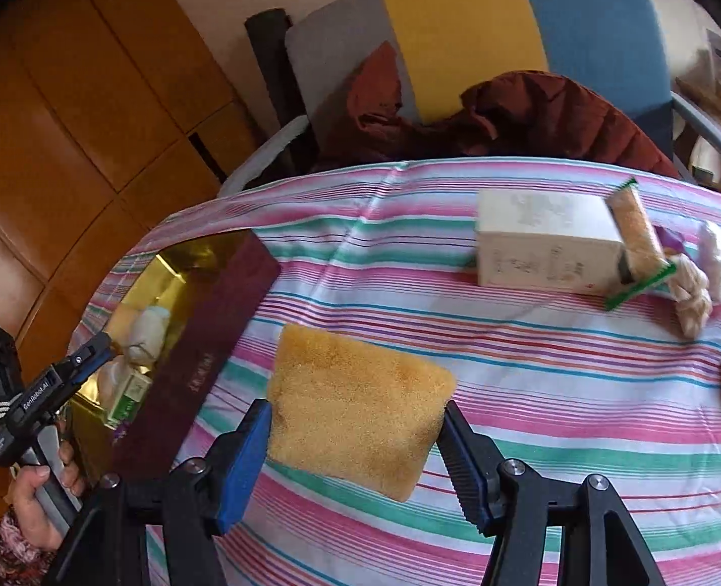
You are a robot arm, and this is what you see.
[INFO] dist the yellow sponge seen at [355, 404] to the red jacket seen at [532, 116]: 50.2 centimetres
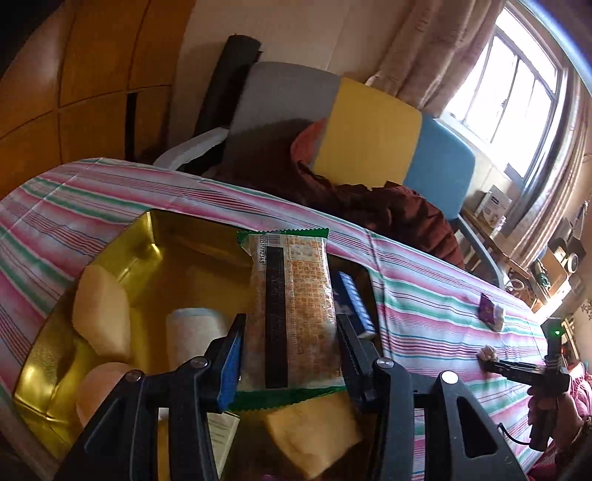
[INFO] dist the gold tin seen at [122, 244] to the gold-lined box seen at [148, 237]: 4.9 centimetres
